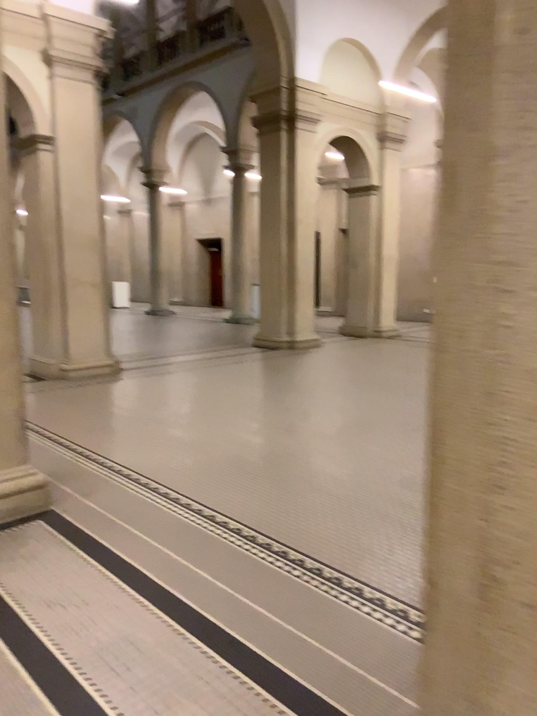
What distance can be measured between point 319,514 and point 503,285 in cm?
315

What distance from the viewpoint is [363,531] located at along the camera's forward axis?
11.0ft

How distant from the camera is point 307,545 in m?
3.22

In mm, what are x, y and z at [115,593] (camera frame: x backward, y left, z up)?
(-2754, 718, -1098)

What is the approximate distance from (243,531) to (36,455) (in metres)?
2.13

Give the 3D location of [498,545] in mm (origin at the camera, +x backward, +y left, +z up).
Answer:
(-669, -257, -213)

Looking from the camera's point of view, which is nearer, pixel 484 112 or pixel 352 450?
pixel 484 112

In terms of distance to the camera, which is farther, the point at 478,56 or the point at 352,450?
the point at 352,450

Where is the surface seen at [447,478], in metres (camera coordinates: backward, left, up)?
(-0.92, -0.27, -0.19)

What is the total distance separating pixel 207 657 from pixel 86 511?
1670 mm

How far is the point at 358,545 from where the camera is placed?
10.5ft

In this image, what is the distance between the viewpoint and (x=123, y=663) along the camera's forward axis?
2.26 m

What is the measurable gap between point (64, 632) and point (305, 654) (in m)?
1.00

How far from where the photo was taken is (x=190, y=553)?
10.3 ft

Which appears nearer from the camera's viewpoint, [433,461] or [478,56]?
[478,56]

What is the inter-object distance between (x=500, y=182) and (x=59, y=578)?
2.88 meters

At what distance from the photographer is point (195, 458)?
462 cm

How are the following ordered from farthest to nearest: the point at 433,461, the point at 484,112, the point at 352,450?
the point at 352,450, the point at 433,461, the point at 484,112

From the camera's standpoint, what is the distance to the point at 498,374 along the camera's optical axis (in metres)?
0.67

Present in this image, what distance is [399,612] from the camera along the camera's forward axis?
257 centimetres

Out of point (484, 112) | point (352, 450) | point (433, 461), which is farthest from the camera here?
point (352, 450)

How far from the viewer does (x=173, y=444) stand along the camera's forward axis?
4.91 m

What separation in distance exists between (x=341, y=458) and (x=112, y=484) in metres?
1.71
